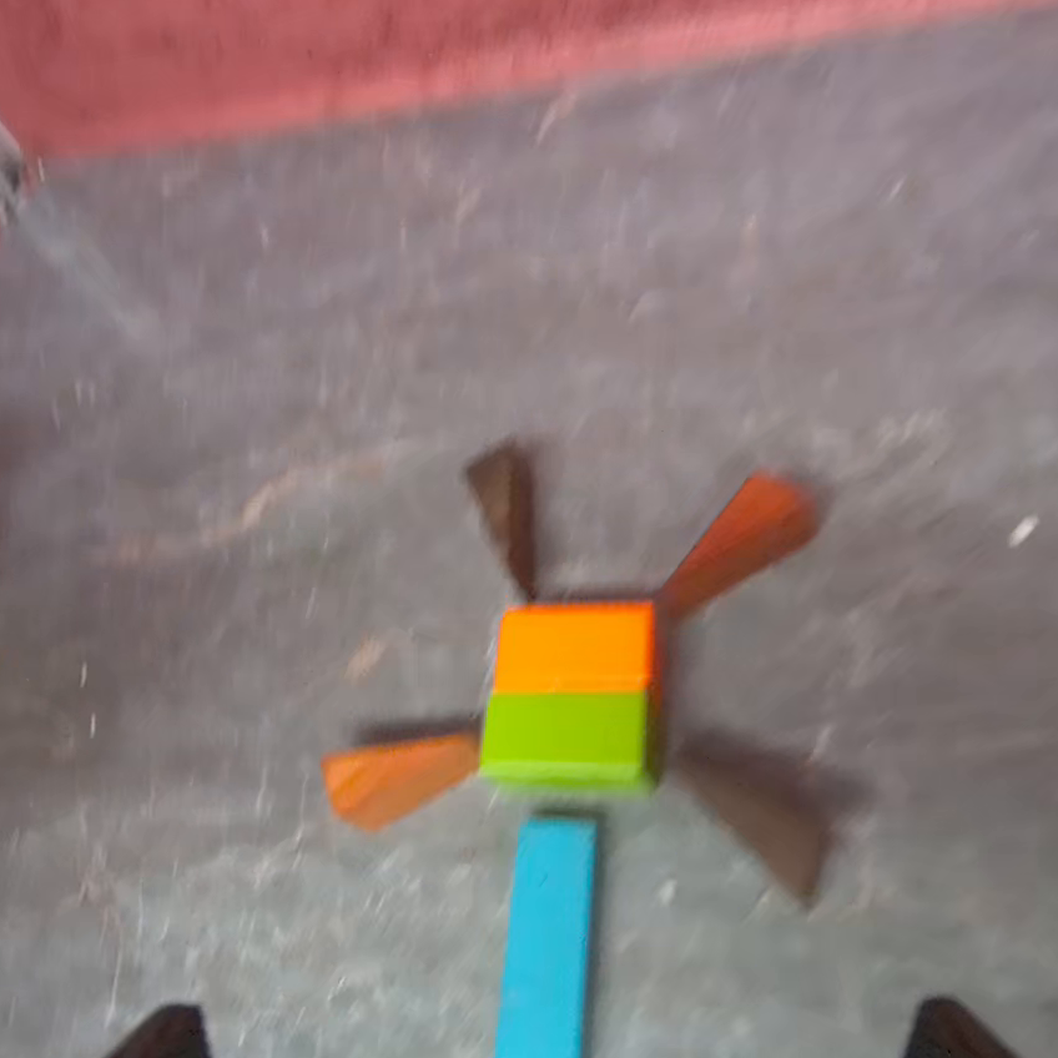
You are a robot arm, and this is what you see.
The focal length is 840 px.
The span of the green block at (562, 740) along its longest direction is 6.2 centimetres.
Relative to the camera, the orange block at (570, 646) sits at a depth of 31.8 centimetres.
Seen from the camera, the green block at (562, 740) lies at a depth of 30.4 centimetres.
